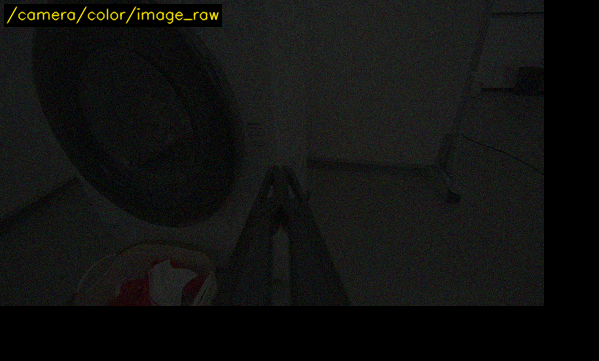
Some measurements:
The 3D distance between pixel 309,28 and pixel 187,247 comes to 32.4 in.
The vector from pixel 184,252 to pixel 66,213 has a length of 33.3 in.
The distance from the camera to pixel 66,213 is 37.2 in.
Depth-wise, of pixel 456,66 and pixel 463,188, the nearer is pixel 456,66.
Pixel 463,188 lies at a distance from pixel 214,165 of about 39.3 in.
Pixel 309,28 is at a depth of 29.6 in.
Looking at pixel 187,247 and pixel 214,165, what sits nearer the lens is pixel 214,165.
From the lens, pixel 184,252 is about 20.8 in away.
